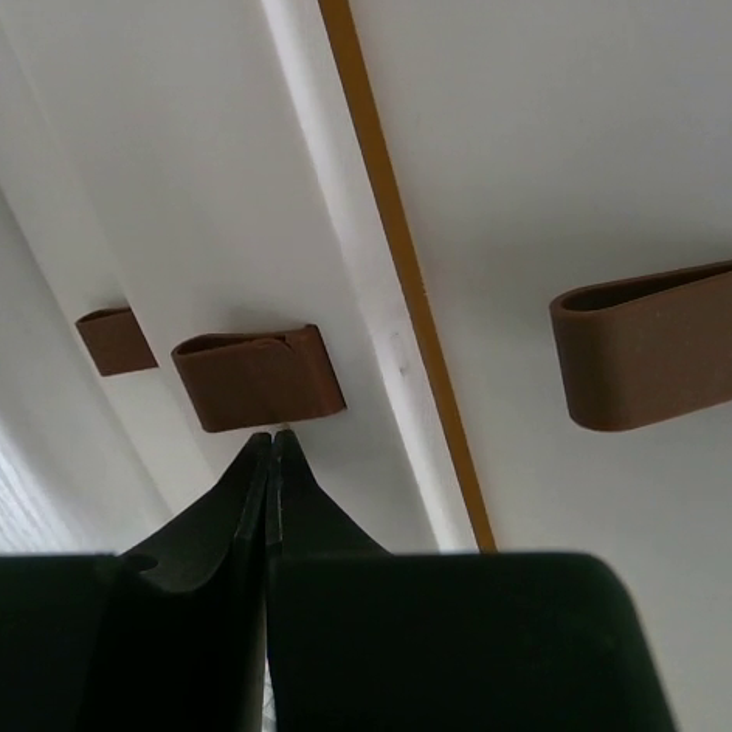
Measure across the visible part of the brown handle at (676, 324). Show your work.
Real span ≈ 2.1 cm
Edge pixels: (667, 271), (692, 410)
Apparent span = sqrt((692 - 667)^2 + (410 - 271)^2) = 141 px
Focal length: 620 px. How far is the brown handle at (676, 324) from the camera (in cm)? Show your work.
Depth = focal length * real span / apparent span = 620 * 2.1 / 141 = 9.2 cm
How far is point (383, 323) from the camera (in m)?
0.125
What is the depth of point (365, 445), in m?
0.139
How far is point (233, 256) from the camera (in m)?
0.131
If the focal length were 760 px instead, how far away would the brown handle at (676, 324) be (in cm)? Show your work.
Depth = focal length * real span / apparent span = 760 * 2.1 / 141 = 11.3 cm
